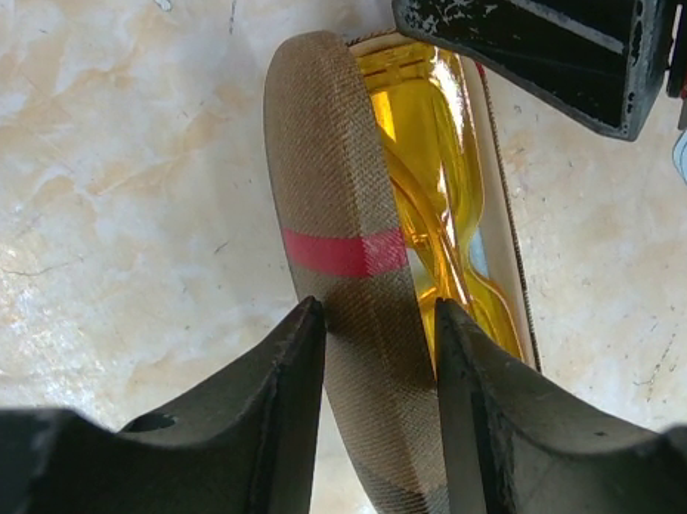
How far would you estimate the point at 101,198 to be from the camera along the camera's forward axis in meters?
0.19

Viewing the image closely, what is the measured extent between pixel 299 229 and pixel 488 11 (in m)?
0.07

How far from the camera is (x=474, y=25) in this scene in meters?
0.15

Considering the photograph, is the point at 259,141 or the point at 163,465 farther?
the point at 259,141

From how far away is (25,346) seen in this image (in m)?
0.20

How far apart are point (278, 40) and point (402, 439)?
13.0 centimetres

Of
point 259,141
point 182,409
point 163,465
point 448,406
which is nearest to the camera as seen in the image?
point 163,465

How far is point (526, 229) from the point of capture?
217 mm

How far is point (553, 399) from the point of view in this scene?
0.270 feet

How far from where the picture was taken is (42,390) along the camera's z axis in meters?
0.20

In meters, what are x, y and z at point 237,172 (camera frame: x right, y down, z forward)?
(-0.036, -0.029, 0.197)

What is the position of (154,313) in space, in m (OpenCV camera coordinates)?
(-0.065, 0.020, 0.204)

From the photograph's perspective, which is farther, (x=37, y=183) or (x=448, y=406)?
(x=37, y=183)

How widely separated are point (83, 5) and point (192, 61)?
3.5 centimetres

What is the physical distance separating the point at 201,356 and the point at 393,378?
0.10m

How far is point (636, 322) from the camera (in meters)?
0.23

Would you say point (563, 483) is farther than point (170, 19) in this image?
No

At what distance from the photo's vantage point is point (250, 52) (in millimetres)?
188

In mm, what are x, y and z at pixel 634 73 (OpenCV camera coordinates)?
(60, -38, 114)

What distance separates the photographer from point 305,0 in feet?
0.61

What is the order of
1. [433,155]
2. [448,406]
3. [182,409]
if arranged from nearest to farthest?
[182,409] → [448,406] → [433,155]

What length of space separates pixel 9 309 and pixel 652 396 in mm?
254

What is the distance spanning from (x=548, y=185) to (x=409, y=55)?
8.1 centimetres
